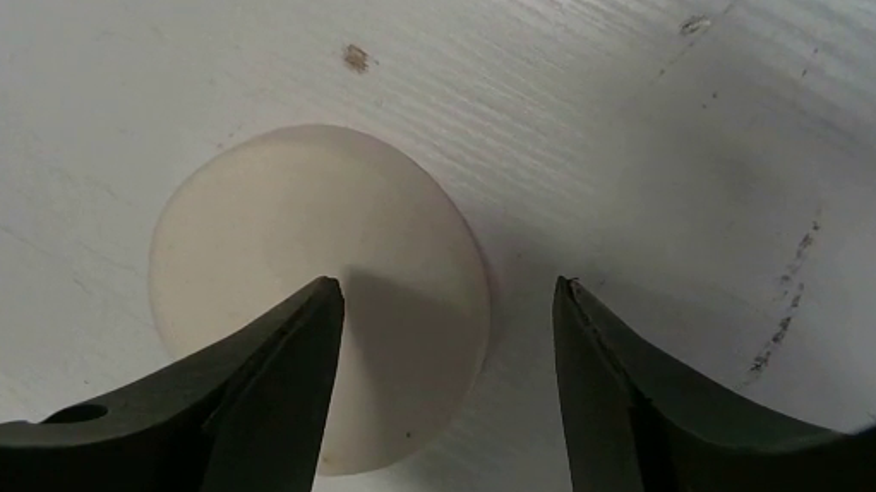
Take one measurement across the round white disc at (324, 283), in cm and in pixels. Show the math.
True size ≈ 9.0 cm
Opposite edges: (192, 176), (465, 397)
Apparent size = √((465 - 192)² + (397 - 176)²) = 351 px
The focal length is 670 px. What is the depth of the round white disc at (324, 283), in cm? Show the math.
Distance from the camera = focal length × true size / apparent size = 670 × 9.0 / 351 = 17.2 cm
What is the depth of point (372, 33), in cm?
15.1
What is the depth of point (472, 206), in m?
0.155
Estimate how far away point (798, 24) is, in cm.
12.7
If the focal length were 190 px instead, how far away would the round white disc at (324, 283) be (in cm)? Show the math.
Distance from the camera = focal length × true size / apparent size = 190 × 9.0 / 351 = 4.9 cm
